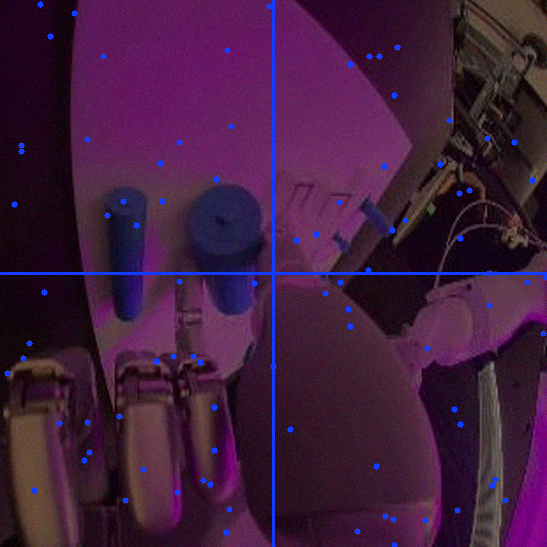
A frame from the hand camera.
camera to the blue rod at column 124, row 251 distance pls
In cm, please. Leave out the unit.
7.5

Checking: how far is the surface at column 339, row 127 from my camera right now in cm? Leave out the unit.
15.6

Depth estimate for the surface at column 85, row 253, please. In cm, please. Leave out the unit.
7.5

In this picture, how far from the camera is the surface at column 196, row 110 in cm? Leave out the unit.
8.0

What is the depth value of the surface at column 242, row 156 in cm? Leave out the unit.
11.2

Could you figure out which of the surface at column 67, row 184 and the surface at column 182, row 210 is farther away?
surface at column 182, row 210

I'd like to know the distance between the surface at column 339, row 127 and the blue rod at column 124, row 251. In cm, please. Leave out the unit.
14.8

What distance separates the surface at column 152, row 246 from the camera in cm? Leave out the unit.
10.3

